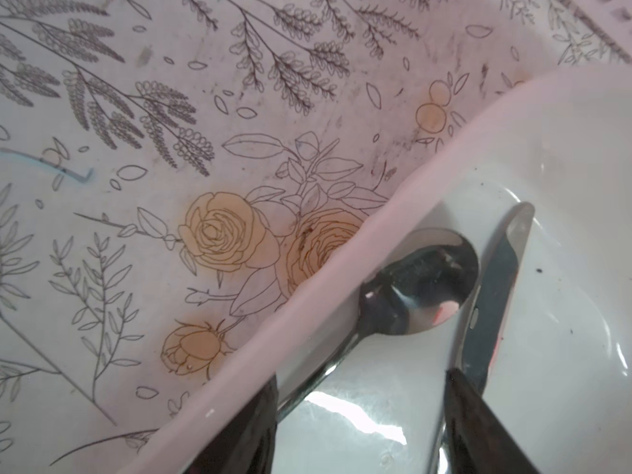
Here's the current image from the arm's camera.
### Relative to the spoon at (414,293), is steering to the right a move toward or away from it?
Toward

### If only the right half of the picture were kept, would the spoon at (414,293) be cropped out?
No

